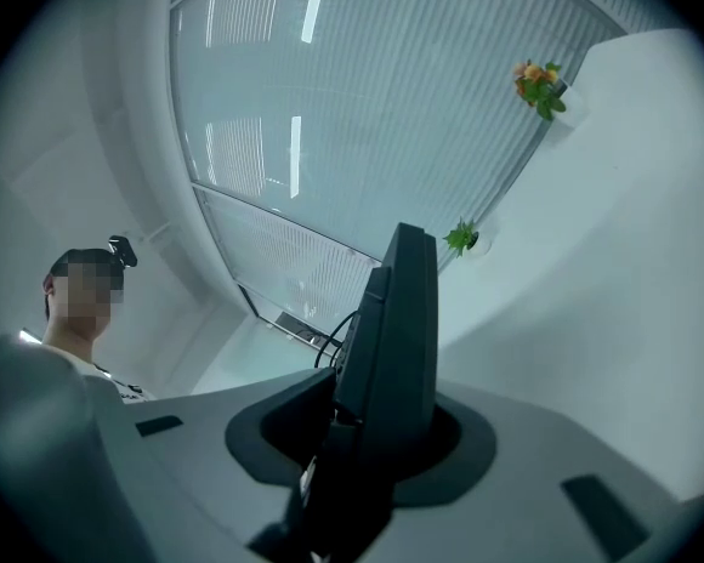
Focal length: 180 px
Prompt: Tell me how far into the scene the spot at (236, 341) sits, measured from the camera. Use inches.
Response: approximately 90.6 in

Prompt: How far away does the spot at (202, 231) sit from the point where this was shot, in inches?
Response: approximately 52.4 in

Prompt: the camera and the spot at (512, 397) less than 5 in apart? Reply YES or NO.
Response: NO

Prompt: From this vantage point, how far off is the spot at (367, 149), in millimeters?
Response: approximately 508 mm

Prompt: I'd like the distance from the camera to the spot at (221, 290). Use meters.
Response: approximately 2.365 m

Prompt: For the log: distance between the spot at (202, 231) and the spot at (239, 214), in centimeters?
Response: approximately 72.4 cm

